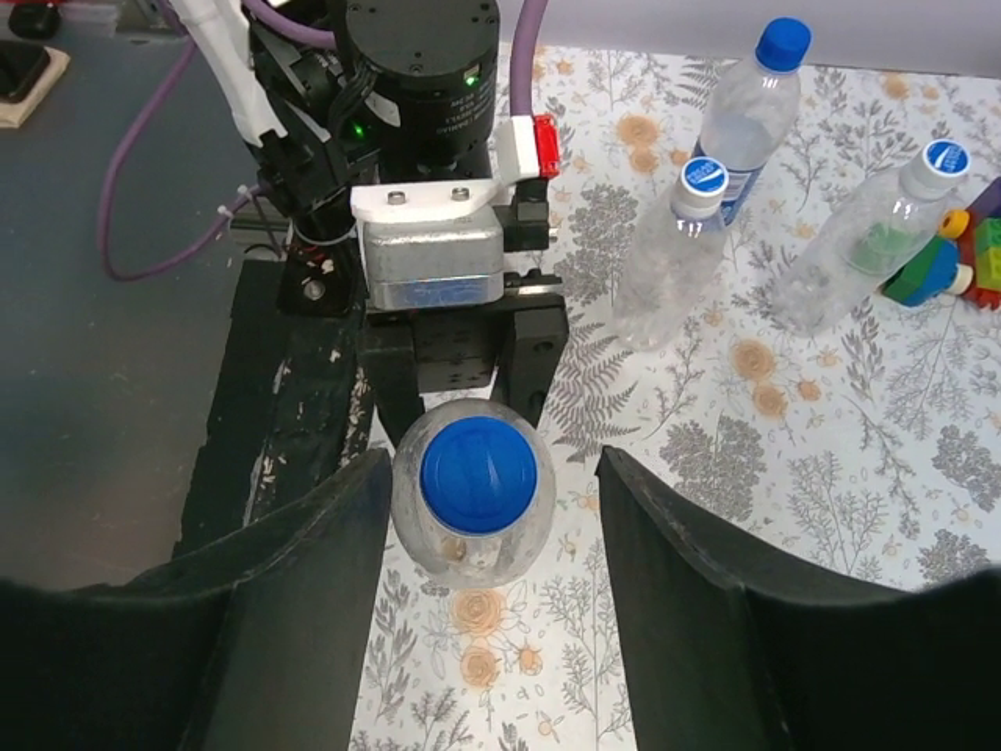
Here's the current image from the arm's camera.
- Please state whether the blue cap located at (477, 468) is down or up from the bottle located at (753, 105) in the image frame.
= down
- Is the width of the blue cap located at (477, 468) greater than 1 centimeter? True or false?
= True
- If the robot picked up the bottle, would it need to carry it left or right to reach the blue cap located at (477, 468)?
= left
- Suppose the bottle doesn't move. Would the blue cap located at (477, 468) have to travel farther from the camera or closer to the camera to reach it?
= farther
